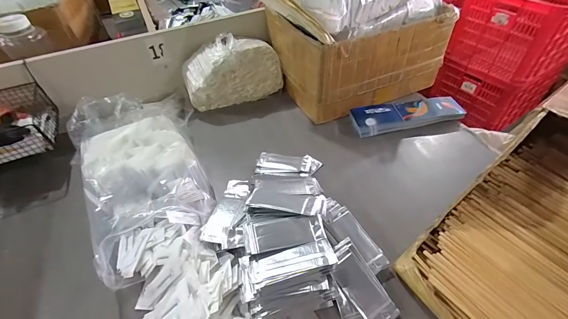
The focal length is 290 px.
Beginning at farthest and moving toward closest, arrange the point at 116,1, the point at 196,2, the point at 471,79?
1. the point at 471,79
2. the point at 196,2
3. the point at 116,1

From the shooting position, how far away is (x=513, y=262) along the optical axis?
16.05 inches

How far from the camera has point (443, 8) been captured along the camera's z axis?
75.0 centimetres

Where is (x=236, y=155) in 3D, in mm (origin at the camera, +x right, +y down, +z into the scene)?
(-116, -9, 703)

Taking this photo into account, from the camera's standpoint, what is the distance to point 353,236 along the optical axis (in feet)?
1.635

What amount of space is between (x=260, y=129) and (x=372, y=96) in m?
0.310

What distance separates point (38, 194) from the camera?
2.080 ft

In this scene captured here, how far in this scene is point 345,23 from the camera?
2.094 feet

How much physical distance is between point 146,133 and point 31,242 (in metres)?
0.299

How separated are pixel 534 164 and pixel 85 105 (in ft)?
2.986

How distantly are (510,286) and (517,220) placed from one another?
4.22 inches

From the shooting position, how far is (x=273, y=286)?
41.3 cm

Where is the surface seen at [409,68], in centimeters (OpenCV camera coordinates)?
(32.7, -23.9, 75.8)

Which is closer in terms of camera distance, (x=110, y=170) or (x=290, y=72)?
(x=110, y=170)

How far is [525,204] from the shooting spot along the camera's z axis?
1.503 ft

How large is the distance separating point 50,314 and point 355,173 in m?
0.603

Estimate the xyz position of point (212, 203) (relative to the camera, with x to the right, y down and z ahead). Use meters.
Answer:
(-0.141, 0.087, 0.570)

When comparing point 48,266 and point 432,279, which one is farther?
point 48,266

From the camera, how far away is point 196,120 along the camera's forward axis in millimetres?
794

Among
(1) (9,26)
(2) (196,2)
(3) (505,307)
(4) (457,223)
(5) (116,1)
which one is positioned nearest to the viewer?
(3) (505,307)

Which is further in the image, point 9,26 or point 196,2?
point 196,2

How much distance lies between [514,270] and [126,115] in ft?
2.628

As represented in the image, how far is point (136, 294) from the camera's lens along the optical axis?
0.483 metres
